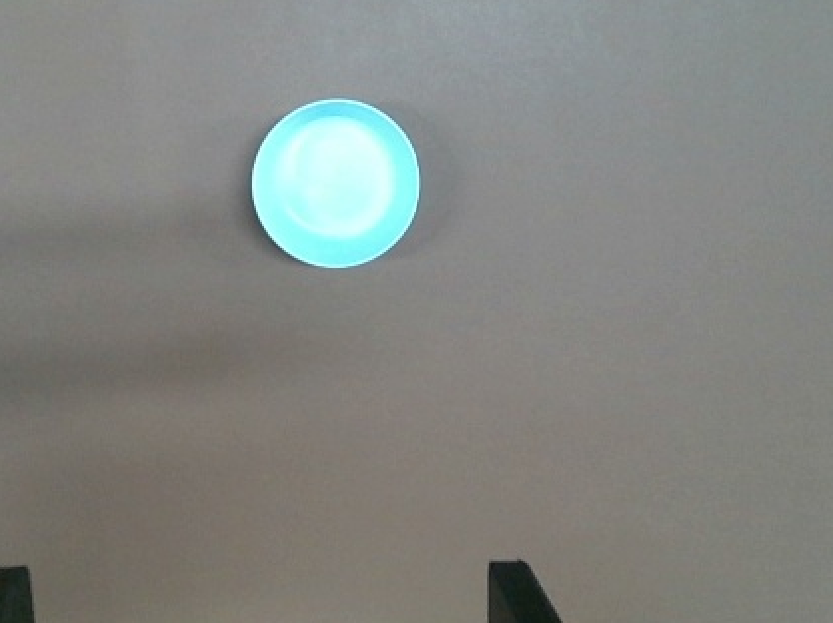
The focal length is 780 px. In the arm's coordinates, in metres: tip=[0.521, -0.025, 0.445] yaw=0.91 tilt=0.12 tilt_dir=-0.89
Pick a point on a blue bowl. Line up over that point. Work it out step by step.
Blue bowl: at (336, 166)
Where the gripper would land: (307, 240)
Gap right in the picture ≈ 0.022 m
Gap up in the picture ≈ 0.055 m
Picture right, in the arm's axes = (cos(yaw), sin(yaw)) = (cos(0.91), sin(0.91)) = (0.614, 0.790)
Picture up, in the arm's axes = (-sin(yaw), cos(yaw)) = (-0.790, 0.614)
Move = gap right × picture right + gap up × picture up = 0.022 × (0.614, 0.790) + 0.055 × (-0.790, 0.614) = (-0.030, 0.051) m
New position = tip + move = (0.521, -0.025) + (-0.030, 0.051) = (0.491, 0.026) m
Length of the move = √((-0.030)² + 0.051²) = 0.059 m
Lined up already (within 0.02 m)? 0.059 ≥ 0.02, so no
